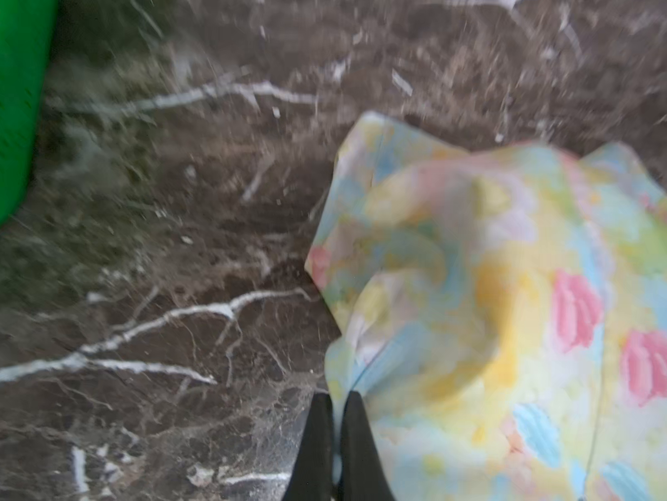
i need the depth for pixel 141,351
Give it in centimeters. It's roughly 19.5 cm from the lens.
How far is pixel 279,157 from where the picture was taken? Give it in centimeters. The depth is 23.1 cm.
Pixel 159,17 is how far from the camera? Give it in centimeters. It's 23.5 cm away.
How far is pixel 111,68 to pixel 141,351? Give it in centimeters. Around 20.7 cm, point to point.
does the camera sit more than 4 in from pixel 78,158 yes
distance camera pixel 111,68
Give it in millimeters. About 223 mm.
